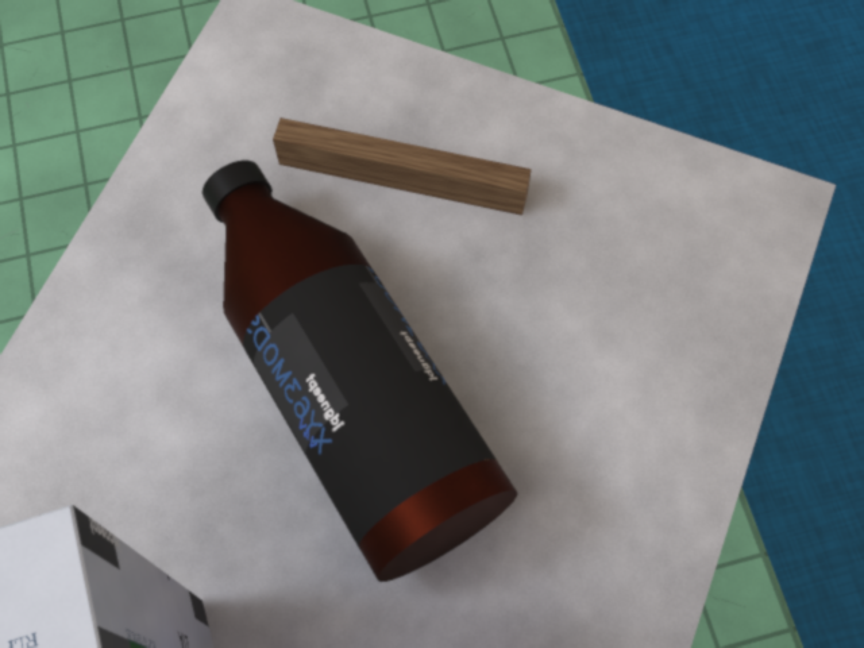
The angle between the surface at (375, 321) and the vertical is 58 deg.
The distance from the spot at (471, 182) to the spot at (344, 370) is 13.4 cm.
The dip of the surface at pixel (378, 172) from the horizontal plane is 90 deg.
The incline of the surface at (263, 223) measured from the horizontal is 28 deg.
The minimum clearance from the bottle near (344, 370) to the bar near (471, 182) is 2.4 cm.
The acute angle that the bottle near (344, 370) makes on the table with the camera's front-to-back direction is 30 deg.
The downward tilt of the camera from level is 67 deg.
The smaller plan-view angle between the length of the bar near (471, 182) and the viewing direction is 75 deg.
